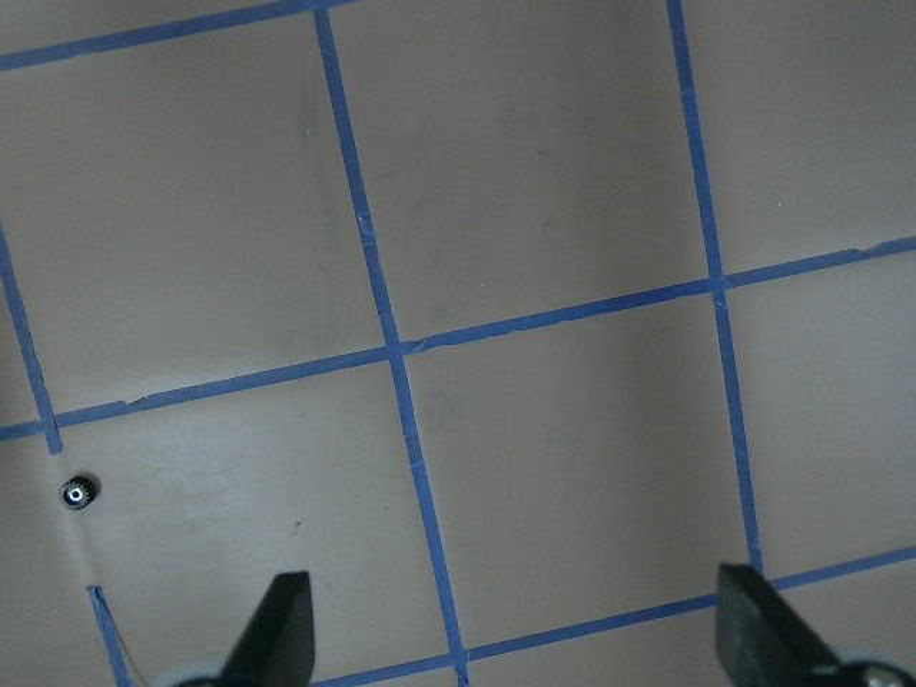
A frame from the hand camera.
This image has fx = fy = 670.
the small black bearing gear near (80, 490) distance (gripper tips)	416 millimeters
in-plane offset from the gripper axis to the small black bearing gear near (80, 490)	279 millimeters to the left, 79 millimeters down
